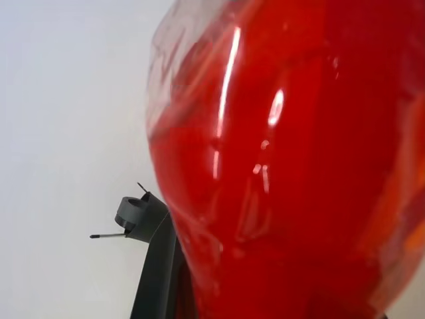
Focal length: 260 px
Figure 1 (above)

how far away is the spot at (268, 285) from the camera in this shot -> about 6.5 centimetres
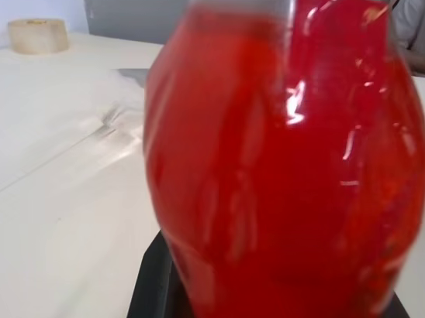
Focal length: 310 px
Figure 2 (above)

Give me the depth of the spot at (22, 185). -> about 23.0 centimetres
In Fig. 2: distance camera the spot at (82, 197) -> about 22.0 centimetres
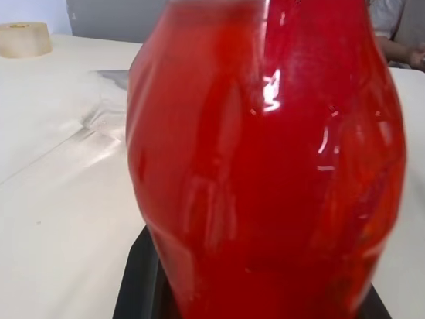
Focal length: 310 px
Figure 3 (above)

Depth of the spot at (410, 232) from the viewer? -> about 20.2 centimetres
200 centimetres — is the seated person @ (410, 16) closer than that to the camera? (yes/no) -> yes
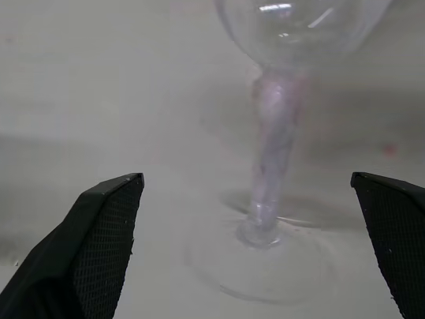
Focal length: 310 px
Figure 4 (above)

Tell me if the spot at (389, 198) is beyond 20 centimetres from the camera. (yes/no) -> no
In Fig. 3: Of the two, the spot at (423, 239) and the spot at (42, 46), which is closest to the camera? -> the spot at (423, 239)
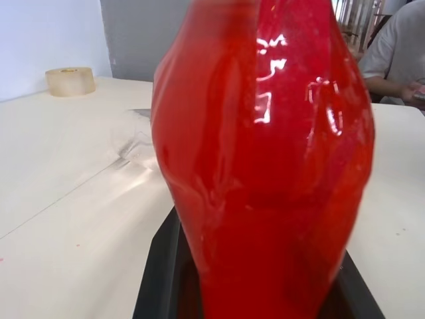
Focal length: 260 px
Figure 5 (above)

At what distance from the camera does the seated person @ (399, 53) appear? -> about 90.9 centimetres
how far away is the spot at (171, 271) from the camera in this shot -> about 6.0 centimetres
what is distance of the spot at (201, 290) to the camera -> about 6.4 centimetres
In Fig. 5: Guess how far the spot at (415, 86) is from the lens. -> about 84.7 centimetres
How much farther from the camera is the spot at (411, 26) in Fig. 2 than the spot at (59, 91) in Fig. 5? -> 41.1 centimetres
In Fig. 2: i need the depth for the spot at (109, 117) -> about 30.1 centimetres
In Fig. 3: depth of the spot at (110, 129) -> about 28.6 centimetres
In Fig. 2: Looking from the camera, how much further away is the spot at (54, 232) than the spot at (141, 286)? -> about 12.7 centimetres
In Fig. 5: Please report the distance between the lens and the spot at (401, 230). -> about 20.7 centimetres
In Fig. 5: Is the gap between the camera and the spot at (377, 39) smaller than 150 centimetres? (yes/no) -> yes
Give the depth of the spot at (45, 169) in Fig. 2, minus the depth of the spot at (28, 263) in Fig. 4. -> 18.5 centimetres
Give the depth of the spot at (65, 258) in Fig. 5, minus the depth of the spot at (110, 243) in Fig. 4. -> 10.9 centimetres
